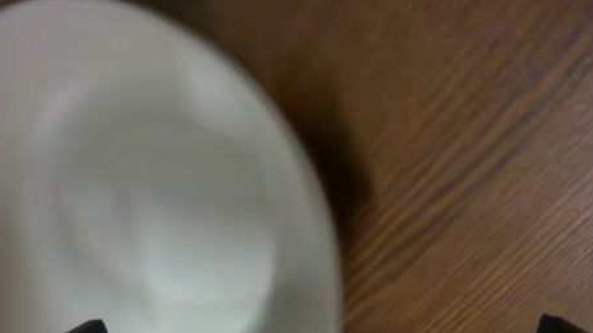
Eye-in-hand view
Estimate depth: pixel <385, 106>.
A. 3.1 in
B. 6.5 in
B
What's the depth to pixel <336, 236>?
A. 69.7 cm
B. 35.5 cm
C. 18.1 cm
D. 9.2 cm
C
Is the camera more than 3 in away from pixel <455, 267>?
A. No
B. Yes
B
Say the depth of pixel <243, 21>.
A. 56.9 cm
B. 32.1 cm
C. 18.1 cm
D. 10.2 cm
C
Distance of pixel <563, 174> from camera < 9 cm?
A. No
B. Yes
A
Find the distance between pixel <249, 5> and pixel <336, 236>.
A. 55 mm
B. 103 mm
B
